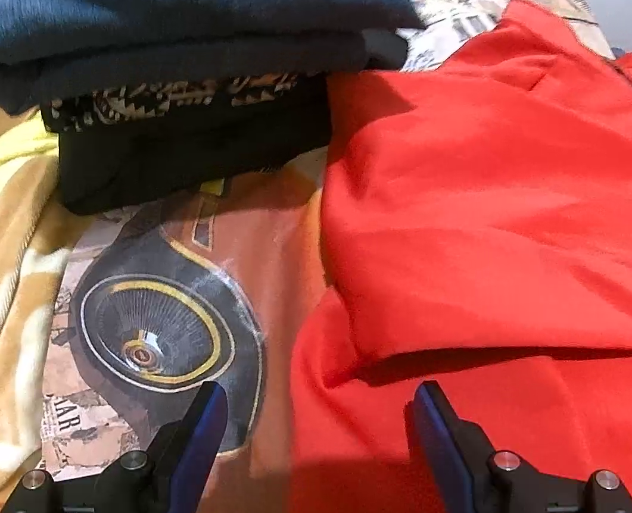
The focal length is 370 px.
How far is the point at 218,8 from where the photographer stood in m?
0.129

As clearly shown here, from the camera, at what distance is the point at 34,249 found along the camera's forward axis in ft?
0.666

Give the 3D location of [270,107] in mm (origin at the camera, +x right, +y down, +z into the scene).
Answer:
(-31, -102, 233)

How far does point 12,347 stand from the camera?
0.171 metres

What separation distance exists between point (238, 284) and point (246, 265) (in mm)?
13

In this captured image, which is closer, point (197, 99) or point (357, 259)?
point (357, 259)

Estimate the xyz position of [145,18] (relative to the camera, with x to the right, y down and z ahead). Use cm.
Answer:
(-7.4, -10.7, 12.4)

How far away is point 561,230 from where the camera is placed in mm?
149

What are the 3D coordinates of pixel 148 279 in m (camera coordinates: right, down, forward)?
(-0.104, 0.012, 0.210)

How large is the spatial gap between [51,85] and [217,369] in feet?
0.598

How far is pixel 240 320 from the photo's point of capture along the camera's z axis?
0.657 feet

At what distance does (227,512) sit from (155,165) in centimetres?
22.5

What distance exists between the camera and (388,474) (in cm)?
10.4

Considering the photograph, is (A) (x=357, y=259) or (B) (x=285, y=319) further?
(B) (x=285, y=319)

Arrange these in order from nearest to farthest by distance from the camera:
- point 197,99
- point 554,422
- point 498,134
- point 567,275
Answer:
point 554,422
point 567,275
point 498,134
point 197,99

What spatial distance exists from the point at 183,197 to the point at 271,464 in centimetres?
19.1

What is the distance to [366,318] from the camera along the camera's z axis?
5.40 inches

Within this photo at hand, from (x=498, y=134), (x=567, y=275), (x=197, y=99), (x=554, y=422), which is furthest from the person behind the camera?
(x=197, y=99)

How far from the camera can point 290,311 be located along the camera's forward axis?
195mm

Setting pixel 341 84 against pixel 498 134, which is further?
pixel 341 84

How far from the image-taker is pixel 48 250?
0.688 ft

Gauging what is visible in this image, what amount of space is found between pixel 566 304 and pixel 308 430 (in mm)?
114

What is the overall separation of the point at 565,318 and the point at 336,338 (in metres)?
0.094
